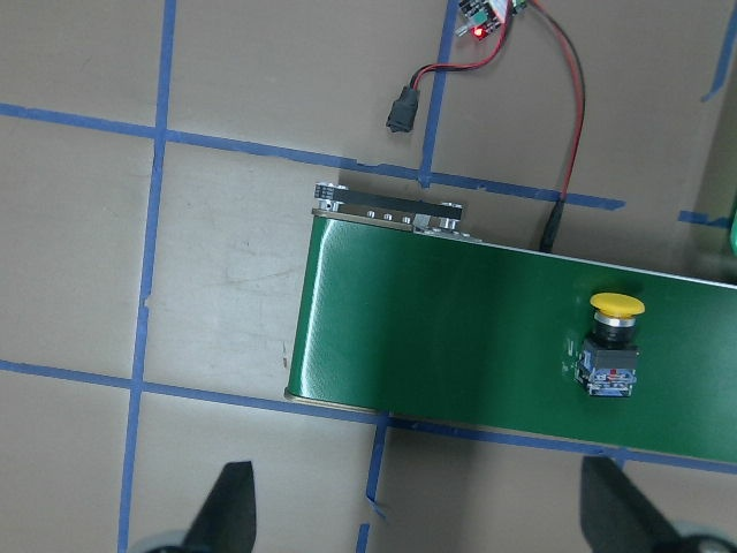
Which way should I jog the tool to line it up with the yellow button, left or right? Answer: right
Is the yellow button beyond where the jaws end up after a 50 centimetres advance along their pointing direction? Answer: no
on the wrist cam picture how far up or down is the yellow button from where the fingers aim
Answer in cm. Answer: 0.7 centimetres up
